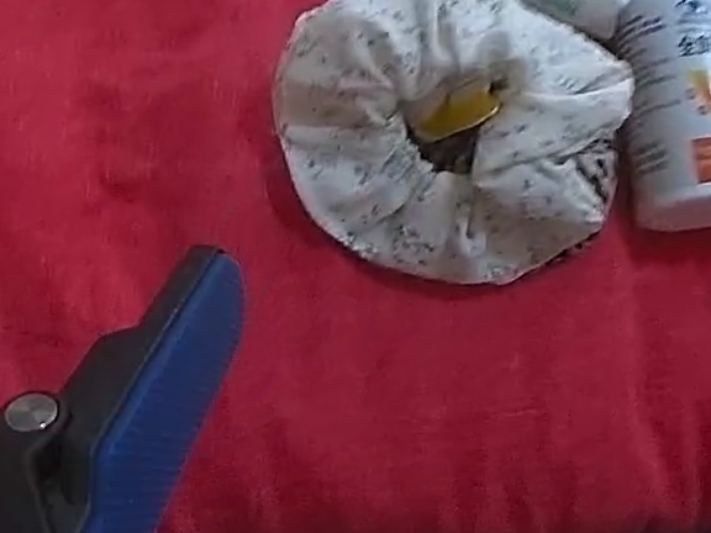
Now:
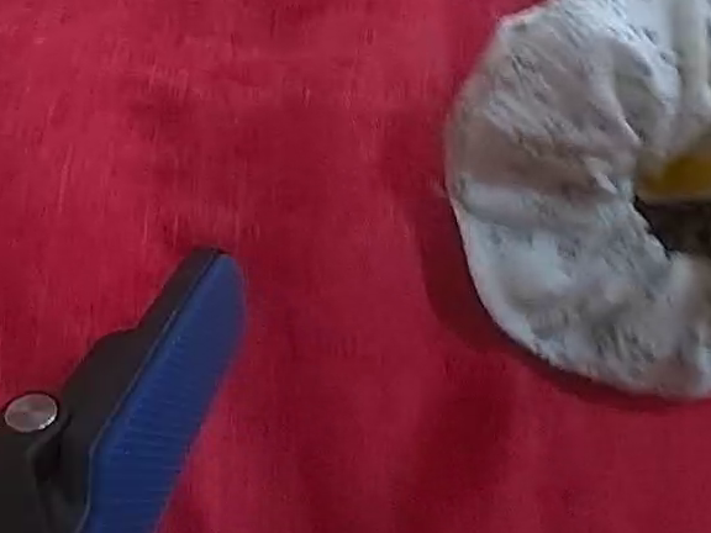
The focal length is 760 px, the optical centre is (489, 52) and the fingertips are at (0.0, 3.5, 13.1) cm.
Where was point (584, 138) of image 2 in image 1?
[352, 84]
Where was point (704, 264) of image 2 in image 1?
[462, 177]
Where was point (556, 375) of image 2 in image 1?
[367, 267]
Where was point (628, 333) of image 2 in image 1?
[410, 229]
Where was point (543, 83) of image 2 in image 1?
[322, 50]
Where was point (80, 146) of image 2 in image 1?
[45, 122]
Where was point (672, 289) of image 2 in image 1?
[436, 194]
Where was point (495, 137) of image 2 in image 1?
[297, 89]
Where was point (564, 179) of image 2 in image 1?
[353, 119]
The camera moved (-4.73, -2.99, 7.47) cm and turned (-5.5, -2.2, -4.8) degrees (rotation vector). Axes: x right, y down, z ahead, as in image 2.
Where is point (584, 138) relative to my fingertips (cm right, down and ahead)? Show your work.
Same point in image 1: (352, 84)
Lens distortion: small
Corrected for the turn = (352, 84) rotated by (5.5, 2.2, 4.8) degrees = (383, 1)
Shift in x = 383 - 584 = -201 px
Pixels from centre = 383 - 489 = -106 px
Depth = (focal length * move right - pixels from centre * move ahead) / shift = (760 * (-4.73) - (-106) * 7.47) / (-201) = (-3594.8 - (-791.82)) / (-201) = -2802.98 / (-201) = 13.9 cm
Right of the camera = (x - centre x) * depth / focal length = (584 - 489) * 13.9 / 760 = 1.7 cm
Down from the camera = (y - centre y) * depth / focal length = (138 - 52) * 13.9 / 760 = 1.6 cm
Offset = (right, down, depth) - fingertips = (1.7, 1.6, 13.9) - (0.0, 3.5, 13.1) = (1.7, -1.9, 0.8) cm
Would closing now pinch that exact spot? maybe
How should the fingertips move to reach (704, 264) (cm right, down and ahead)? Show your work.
Same point in image 1: (462, 177)
Lens distortion: large, but it mostly cancels out here
Corrected for the turn = (462, 177) rotated by (5.5, 2.2, 4.8) degrees = (484, 102)
Shift in x = 484 - 704 = -220 px
Pixels from centre = 484 - 489 = -5 px
Depth = (focal length * move right - pixels from centre * move ahead) / shift = (760 * (-4.73) - (-5) * 7.47) / (-220) = (-3594.8 - (-37.35)) / (-220) = -3557.45 / (-220) = 16.2 cm
Right of the camera ≈ 4.8 cm
Down from the camera ≈ 4.7 cm
Offset = (right, down, depth) - fingertips = (4.8, 4.7, 16.2) - (0.0, 3.5, 13.1) = (4.8, 1.2, 3.1) cm
Would closing now pinch that exact spot? no
